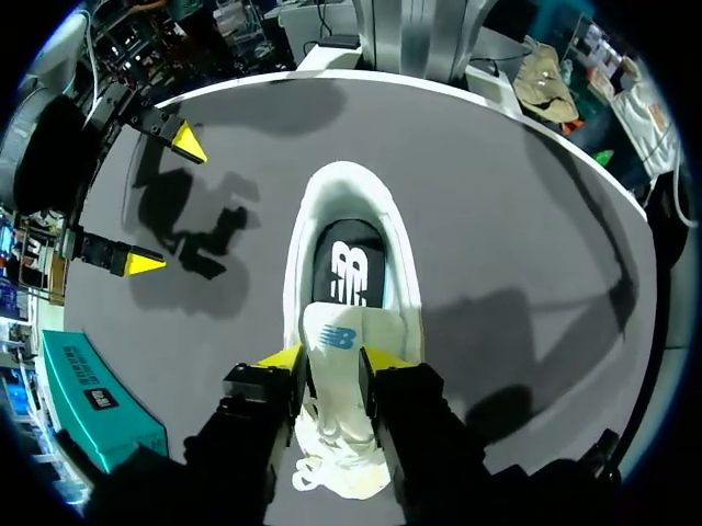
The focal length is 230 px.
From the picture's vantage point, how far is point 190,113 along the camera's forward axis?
32.6 cm

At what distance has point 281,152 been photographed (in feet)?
0.873

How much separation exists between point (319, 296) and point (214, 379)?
0.176 m

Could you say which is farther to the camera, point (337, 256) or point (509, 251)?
point (509, 251)

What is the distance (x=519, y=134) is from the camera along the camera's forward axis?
24.3cm

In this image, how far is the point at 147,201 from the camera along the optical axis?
0.286m

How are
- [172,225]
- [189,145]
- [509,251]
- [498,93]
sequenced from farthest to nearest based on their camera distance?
1. [498,93]
2. [172,225]
3. [509,251]
4. [189,145]

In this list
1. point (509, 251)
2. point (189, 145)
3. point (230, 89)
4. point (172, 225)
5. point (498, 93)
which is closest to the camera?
point (189, 145)

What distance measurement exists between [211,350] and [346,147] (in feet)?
0.951

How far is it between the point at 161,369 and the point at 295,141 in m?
0.366

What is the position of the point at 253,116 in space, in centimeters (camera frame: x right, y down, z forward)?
(-13.9, -22.6, 29.1)

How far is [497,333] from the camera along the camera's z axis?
0.197 m

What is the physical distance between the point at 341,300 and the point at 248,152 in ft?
0.783

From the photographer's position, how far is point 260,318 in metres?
0.227

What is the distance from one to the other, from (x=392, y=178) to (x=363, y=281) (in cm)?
13.0

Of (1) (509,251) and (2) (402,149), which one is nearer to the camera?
(1) (509,251)

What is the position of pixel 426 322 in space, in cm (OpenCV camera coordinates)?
(8.0, 5.9, 21.0)

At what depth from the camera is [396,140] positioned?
253 millimetres

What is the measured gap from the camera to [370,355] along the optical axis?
101 mm

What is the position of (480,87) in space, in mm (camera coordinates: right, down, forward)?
(485, -618, 531)

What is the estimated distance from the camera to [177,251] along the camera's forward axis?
0.838 feet

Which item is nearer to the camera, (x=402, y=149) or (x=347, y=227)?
(x=347, y=227)

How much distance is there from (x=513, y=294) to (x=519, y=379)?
0.334ft
